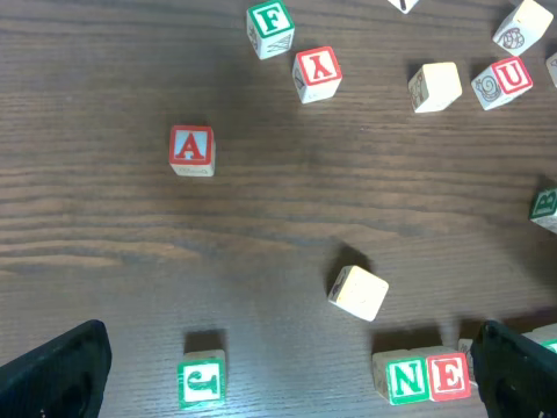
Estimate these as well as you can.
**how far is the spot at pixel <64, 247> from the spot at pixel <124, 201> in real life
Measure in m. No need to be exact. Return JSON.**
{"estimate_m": 0.06}

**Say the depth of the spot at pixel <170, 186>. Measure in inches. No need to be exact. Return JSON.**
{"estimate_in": 12}

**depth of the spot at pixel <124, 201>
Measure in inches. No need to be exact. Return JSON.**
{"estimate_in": 12}

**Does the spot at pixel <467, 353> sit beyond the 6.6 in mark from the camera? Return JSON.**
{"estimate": true}

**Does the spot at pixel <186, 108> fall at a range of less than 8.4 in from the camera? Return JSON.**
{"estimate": false}

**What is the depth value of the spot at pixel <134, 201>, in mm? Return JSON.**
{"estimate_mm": 296}

